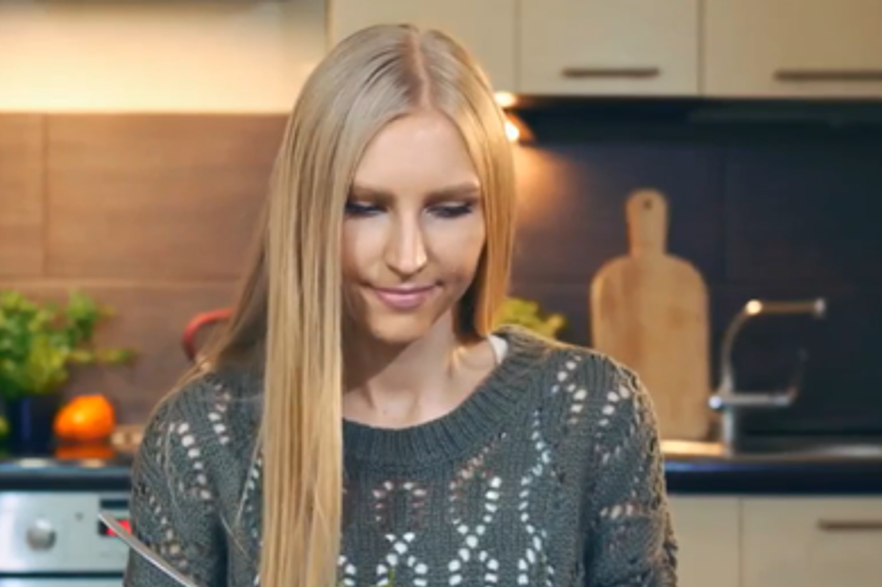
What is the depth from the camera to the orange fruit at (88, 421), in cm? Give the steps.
Opposite edges: (54, 418), (115, 418)
Real size across the view ≈ 10.6 cm
Apparent size = 115 - 54 = 61 px
Focal length ≈ 1600 px
Depth = focal length * real size / apparent size = 1600 * 10.6 / 61 = 278.0 cm
